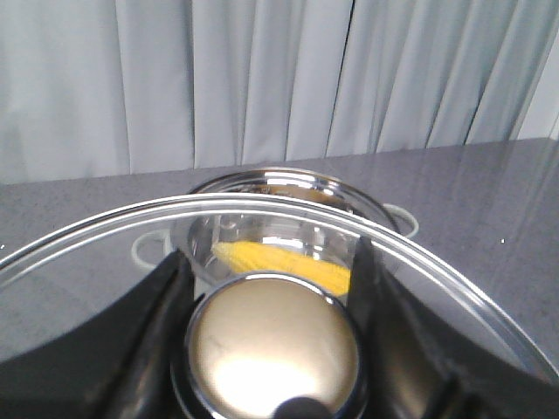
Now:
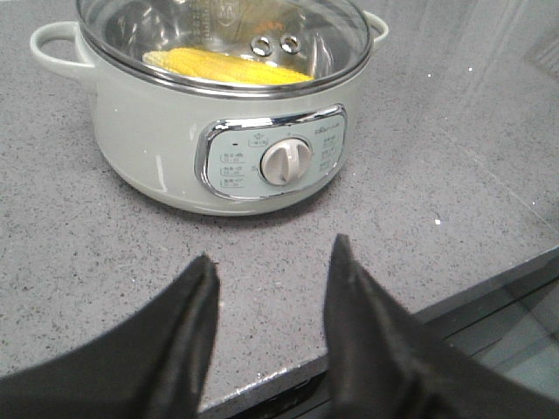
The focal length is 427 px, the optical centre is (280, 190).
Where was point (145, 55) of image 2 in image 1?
[213, 246]
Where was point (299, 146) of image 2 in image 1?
hidden
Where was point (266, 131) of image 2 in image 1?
hidden
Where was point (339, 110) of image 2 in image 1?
hidden
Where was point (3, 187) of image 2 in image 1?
hidden
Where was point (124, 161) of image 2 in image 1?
hidden
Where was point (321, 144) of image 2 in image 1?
hidden
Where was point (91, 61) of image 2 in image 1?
hidden
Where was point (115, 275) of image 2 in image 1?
out of view
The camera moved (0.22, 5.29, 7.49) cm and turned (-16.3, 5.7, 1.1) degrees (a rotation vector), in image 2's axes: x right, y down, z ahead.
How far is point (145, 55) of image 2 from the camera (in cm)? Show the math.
Same point in image 1: (213, 246)
Lens distortion: small
Without the rotation = (213, 246) rotated by (16.3, -5.7, -1.1) degrees = (168, 125)
Disparity in y = 125 - 55 = 70 px
Pixels from centre = 125 - 190 = -65 px
Depth = (focal length · move down - pixels from centre · move ahead) / disparity = (427 · 5.29 - (-65) · 7.49) / 70 = (2258.83 - (-486.85)) / 70 = 2745.68 / 70 = 39.2 cm
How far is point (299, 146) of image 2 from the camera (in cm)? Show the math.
Same point in image 1: hidden, so can't triangulate
Depth ≈ 30.8 cm
